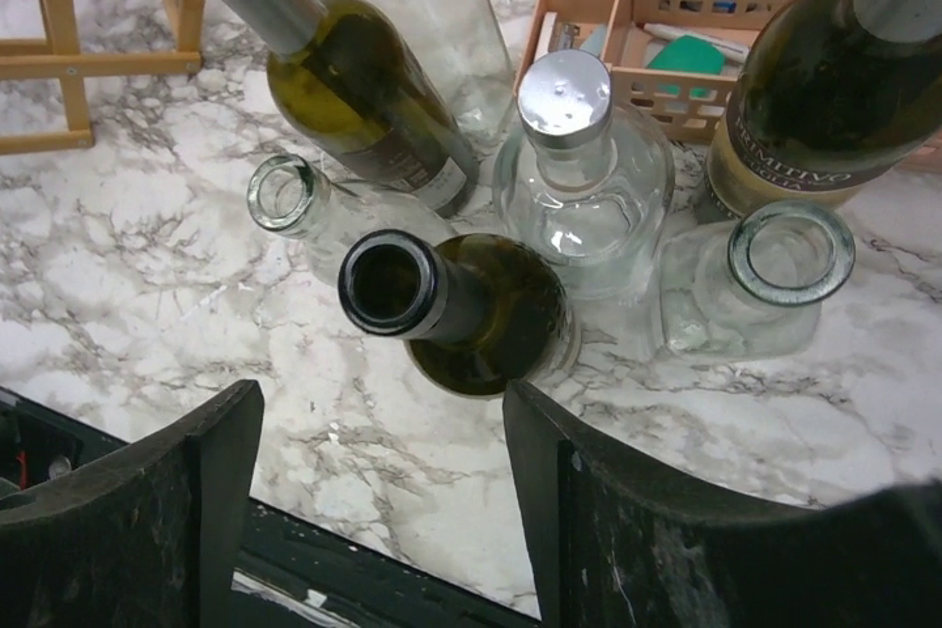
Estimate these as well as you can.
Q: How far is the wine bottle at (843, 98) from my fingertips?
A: Around 19.3 centimeters, I'd say.
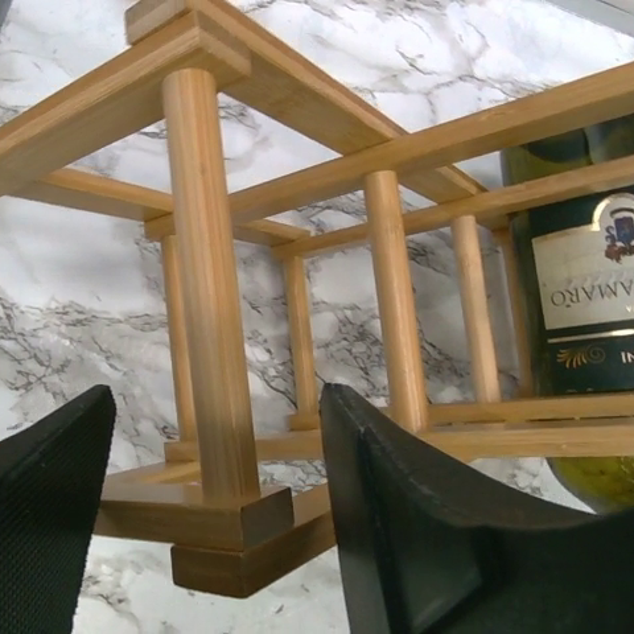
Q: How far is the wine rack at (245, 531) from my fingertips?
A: Around 4.0 centimeters, I'd say.
